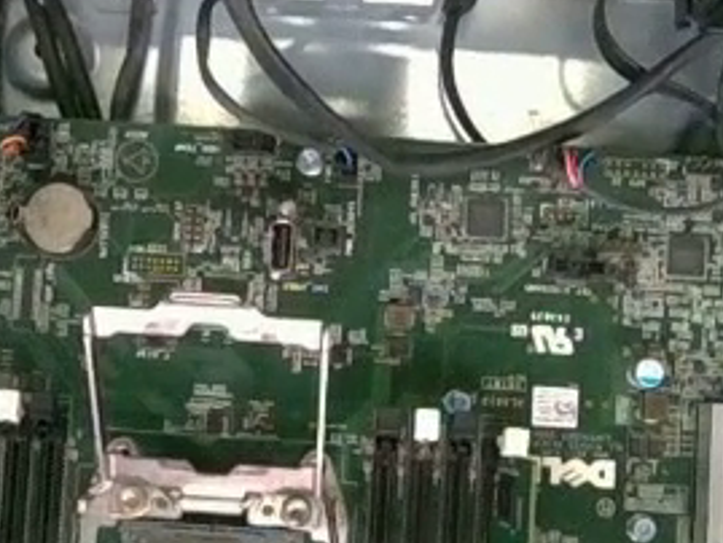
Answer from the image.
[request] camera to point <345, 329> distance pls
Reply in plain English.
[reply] Approximately 306 mm.
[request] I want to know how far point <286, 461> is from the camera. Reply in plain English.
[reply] About 302 mm.
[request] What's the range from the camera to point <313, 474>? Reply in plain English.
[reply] Its depth is about 292 mm.
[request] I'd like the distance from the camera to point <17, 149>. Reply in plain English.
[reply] Around 294 mm.
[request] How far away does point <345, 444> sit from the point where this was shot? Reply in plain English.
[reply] Depth: 302 mm.
